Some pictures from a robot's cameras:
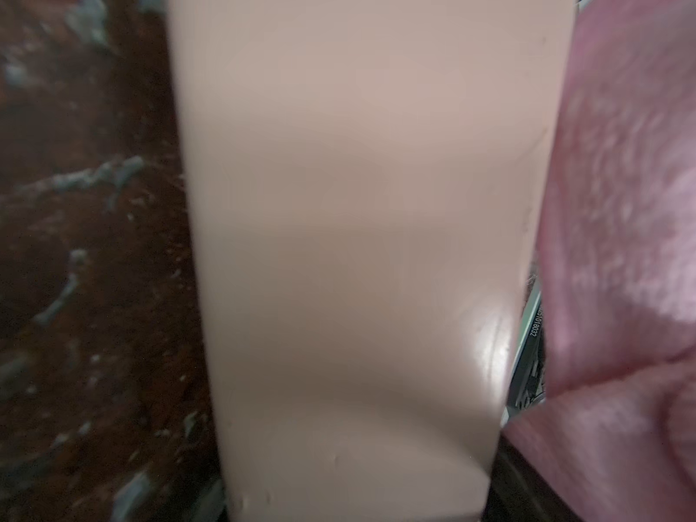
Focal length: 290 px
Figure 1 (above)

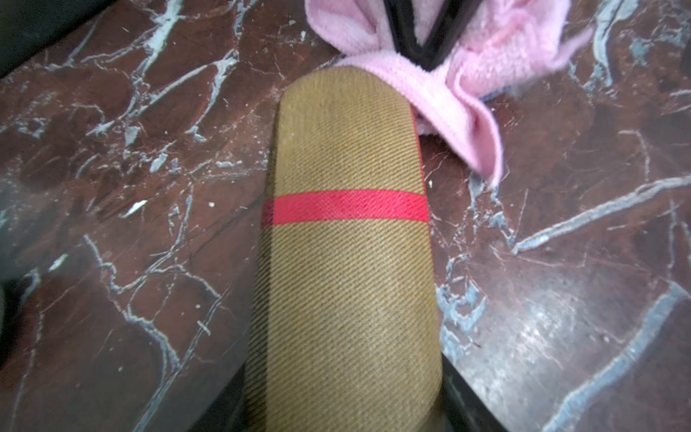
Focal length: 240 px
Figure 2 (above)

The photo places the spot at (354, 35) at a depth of thirteen centimetres.
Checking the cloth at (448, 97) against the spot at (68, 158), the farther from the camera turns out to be the spot at (68, 158).
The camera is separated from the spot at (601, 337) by ten centimetres.
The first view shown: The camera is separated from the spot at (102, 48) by seven centimetres.
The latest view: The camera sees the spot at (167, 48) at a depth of seventeen centimetres.
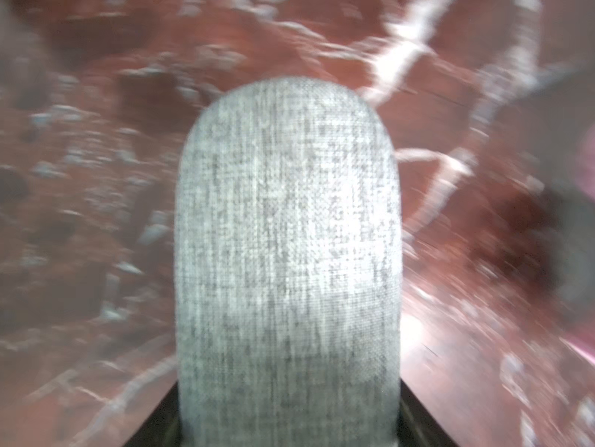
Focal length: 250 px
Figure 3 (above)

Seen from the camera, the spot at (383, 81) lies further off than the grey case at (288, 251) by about eight centimetres.
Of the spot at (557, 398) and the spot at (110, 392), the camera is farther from the spot at (557, 398).
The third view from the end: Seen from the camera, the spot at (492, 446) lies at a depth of seven centimetres.
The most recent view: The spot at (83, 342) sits twelve centimetres from the camera.
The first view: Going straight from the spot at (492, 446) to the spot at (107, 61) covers twelve centimetres.
